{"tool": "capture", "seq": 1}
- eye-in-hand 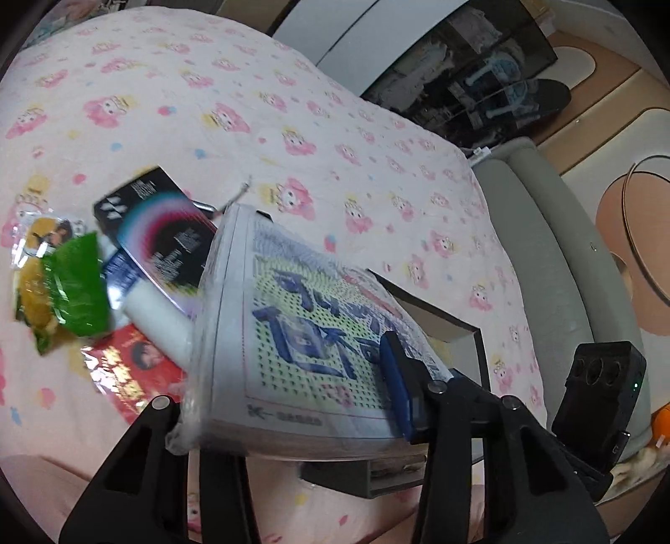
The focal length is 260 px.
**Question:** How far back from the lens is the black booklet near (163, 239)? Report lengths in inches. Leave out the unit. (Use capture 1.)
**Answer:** 8.9

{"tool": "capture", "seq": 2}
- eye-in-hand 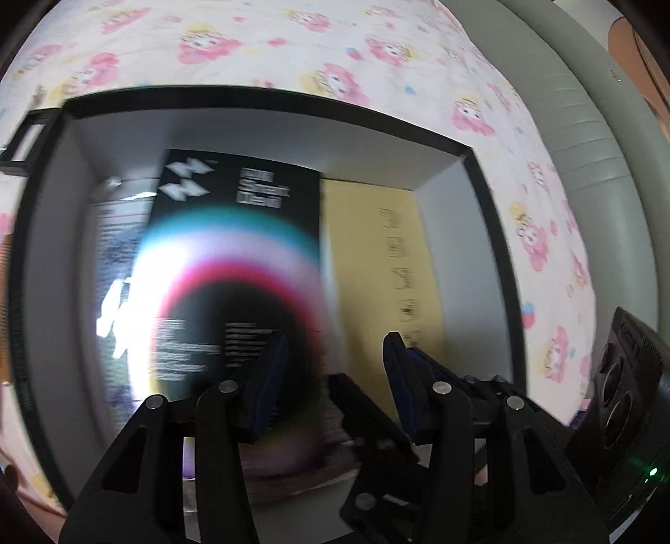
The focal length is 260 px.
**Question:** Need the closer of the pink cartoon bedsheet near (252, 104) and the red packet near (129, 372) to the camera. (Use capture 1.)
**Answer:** red packet

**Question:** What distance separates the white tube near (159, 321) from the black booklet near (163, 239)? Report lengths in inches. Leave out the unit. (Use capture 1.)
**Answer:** 3.7

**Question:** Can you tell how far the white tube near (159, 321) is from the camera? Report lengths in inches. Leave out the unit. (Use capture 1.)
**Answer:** 7.2

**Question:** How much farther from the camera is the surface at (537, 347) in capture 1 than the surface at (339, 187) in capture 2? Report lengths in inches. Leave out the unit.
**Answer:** 17.1

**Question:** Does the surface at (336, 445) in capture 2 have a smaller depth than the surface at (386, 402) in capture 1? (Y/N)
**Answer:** N.

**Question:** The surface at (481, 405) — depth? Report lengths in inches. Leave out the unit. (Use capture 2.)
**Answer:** 2.7

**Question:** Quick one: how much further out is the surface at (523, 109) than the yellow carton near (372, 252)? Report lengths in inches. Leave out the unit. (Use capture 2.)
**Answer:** 8.1

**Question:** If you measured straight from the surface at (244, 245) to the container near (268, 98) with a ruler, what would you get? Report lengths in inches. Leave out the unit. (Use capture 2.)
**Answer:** 3.1

